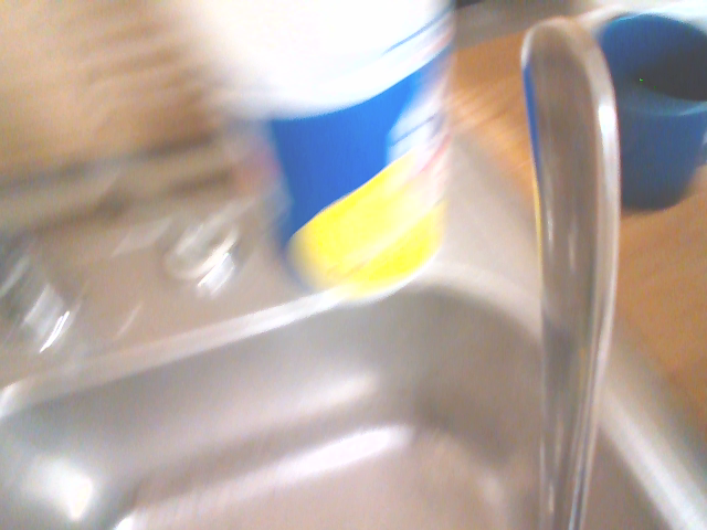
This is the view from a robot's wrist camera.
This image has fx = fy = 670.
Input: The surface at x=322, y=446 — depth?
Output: About 35.4 centimeters.
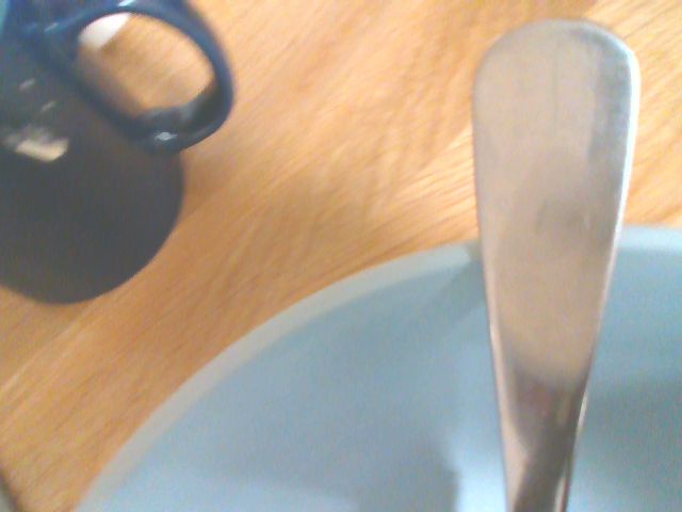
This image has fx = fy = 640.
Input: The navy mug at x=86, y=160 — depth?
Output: About 19.4 centimeters.
